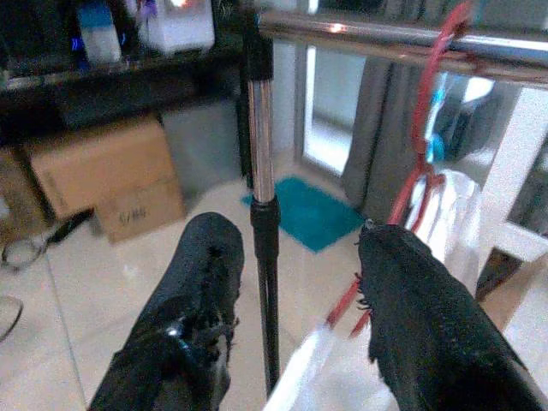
Q: Quick one: depth of point [168, 24], in centimetres? Reply in plain English.
A: The depth is 116.9 cm.
Q: Camera distance of point [489, 71], in centimetres? Reply in plain English.
A: Estimated at 13.9 cm.
Q: Give an estimate of the distance between point [168, 24] and point [3, 27]. (Unit: centimetres) Reply in plain English.
A: It's about 46.0 cm.
Q: Can you see whether point [145, 18] or point [3, 27] is farther from the camera? Reply in plain English.
A: Point [145, 18] lies farther out.
